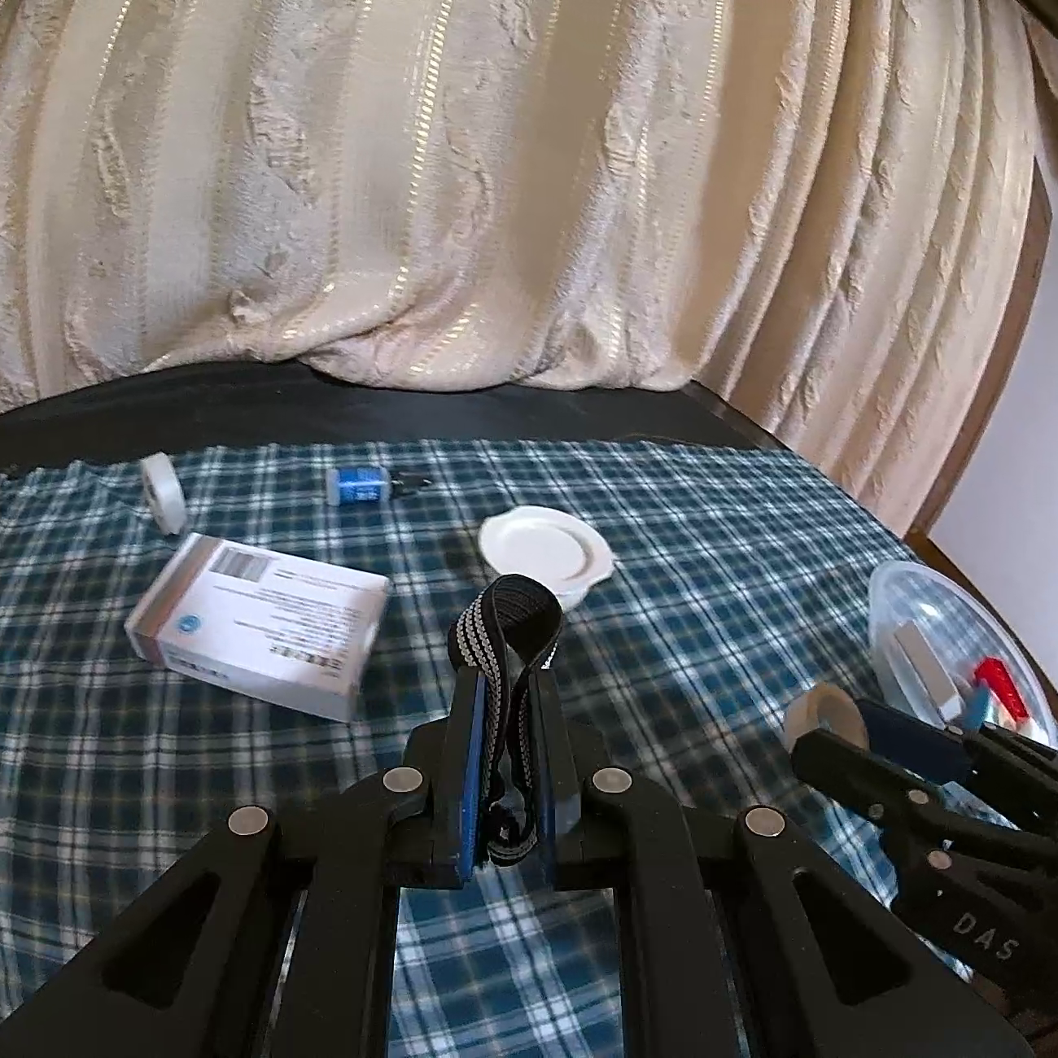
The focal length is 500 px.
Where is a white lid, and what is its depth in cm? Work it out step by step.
Location: (548, 545)
Opposite edges: (487, 520), (603, 579)
Size in pixels = sqrt((603 - 487)**2 + (579 - 520)**2) = 130 px
True size ~ 6.4 cm
Depth = focal length * true size / size in pixels = 500 * 6.4 / 130 = 24.6 cm
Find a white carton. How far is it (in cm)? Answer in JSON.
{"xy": [259, 622], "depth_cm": 17.6}
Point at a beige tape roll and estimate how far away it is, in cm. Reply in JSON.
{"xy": [824, 706], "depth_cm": 14.4}
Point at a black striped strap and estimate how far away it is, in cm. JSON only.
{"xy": [517, 615], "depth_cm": 13.9}
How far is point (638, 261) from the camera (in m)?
0.43
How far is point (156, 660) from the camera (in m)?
0.17
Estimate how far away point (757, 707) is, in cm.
21.3
